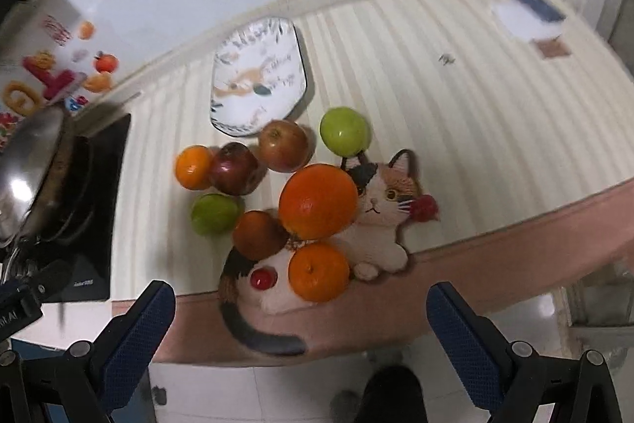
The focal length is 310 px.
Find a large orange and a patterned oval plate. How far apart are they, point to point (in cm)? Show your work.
Large orange: at (319, 198), depth ≈ 29.7 cm
Patterned oval plate: at (259, 80), depth ≈ 47.1 cm
Gap in the image plane ≈ 21.0 cm
Depth gap = 47.1 - 29.7 = 17.4 cm
Straight-line distance = √(gap in the image plane² + depth gap²) = √(21.0² + 17.4²) = 27.3 cm
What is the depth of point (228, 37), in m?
0.537
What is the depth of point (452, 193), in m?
0.315
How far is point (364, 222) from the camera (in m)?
0.338
